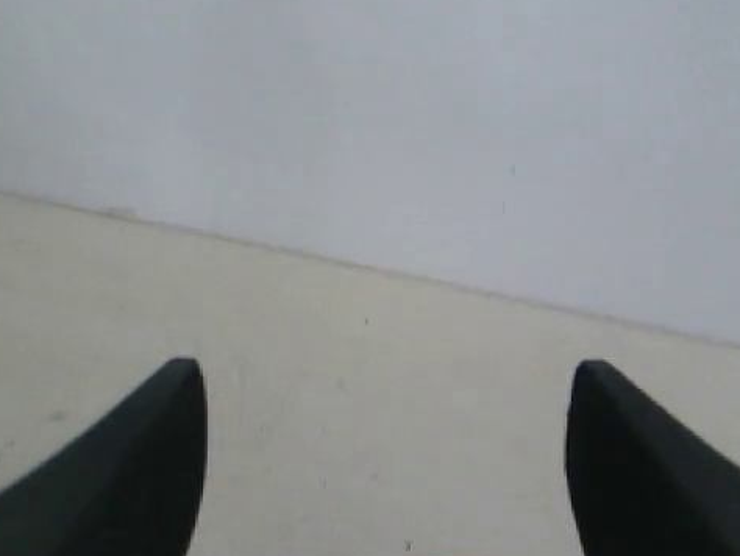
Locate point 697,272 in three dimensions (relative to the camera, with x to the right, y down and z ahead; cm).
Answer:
(17.7, -0.3, 41.4)

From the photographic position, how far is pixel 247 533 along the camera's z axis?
0.377m

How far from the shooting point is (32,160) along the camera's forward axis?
1.457 feet

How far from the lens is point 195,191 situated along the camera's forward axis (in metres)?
0.439

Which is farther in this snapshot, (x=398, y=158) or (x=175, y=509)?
(x=398, y=158)

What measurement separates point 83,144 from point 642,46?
29.4cm

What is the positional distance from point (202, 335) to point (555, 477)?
0.664 ft

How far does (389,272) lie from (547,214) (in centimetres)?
11.1

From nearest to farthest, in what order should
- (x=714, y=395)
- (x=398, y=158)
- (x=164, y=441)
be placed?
(x=164, y=441), (x=398, y=158), (x=714, y=395)

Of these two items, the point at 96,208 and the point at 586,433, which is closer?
the point at 586,433

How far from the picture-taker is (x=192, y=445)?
109 mm

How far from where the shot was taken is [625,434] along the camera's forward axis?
0.095 m

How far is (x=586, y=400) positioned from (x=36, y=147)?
400 mm

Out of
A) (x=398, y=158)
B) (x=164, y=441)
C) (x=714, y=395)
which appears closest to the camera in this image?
(x=164, y=441)

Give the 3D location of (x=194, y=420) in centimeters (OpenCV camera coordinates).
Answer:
(-2.4, 1.9, 10.9)

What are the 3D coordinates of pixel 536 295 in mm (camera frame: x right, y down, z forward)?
(99, 11, 459)

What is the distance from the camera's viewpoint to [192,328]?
0.435m

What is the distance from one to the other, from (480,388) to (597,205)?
4.73 inches

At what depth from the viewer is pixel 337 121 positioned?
1.224 ft

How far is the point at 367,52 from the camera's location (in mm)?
337

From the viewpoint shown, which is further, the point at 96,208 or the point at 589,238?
the point at 96,208

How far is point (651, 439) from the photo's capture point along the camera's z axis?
0.091 metres

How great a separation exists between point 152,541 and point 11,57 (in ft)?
1.149
